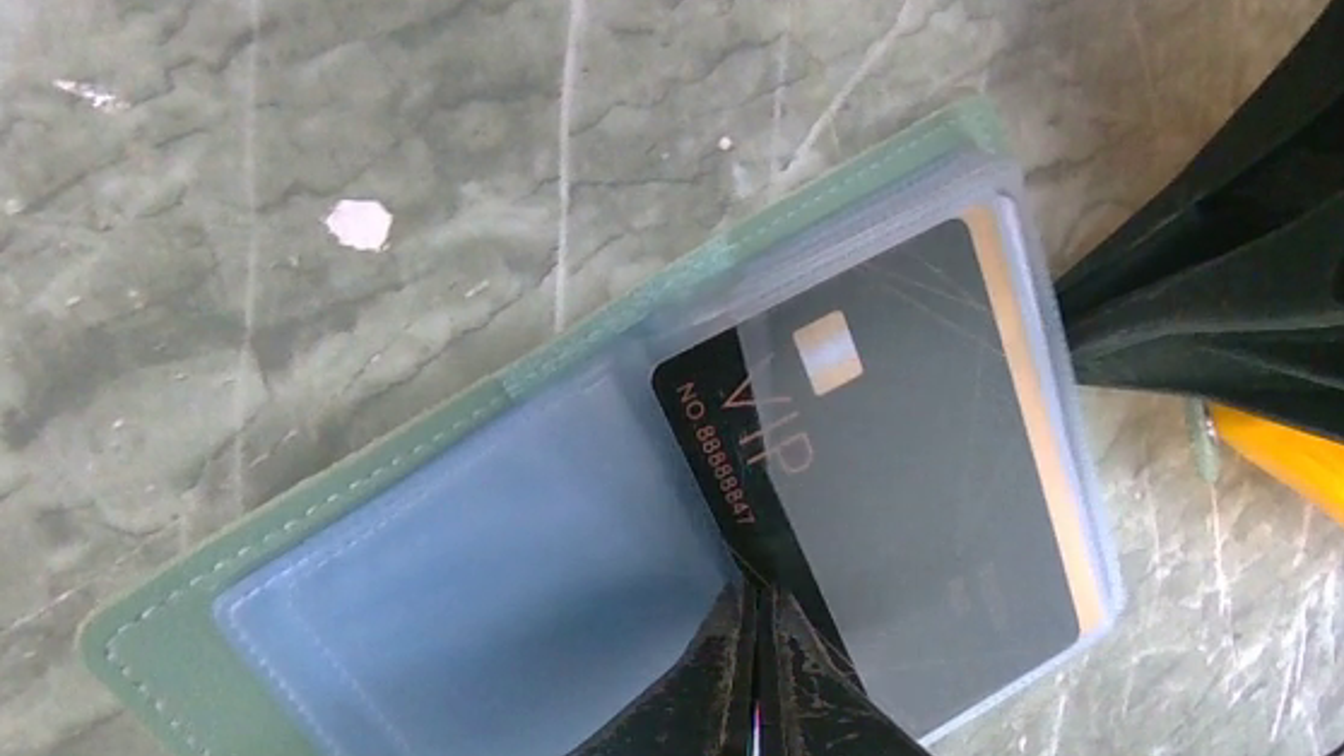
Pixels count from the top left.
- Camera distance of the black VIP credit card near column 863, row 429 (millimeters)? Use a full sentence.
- Looking through the camera, the black VIP credit card near column 863, row 429 is about 147 mm away.
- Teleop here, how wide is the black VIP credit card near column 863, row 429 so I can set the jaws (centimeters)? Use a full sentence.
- A gripper closing on the black VIP credit card near column 863, row 429 needs an opening of about 5.9 cm.
